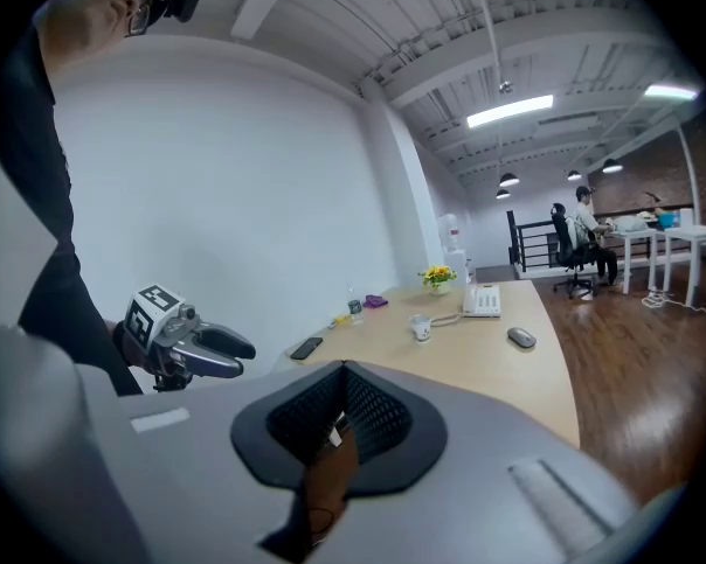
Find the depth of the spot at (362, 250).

The camera is 4.2 feet from the spot at (362, 250).

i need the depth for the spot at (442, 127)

7.9 feet.

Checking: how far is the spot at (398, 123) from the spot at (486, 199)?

16.3 feet

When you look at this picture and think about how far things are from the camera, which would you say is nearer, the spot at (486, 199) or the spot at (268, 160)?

I'd say the spot at (268, 160).

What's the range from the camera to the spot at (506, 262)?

I'd estimate 14.9 feet.

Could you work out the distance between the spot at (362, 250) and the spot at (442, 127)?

The distance is about 10.6 feet.

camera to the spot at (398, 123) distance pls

Roughly 4.8 feet.

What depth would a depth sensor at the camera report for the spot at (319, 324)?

About 3.2 feet from the camera.

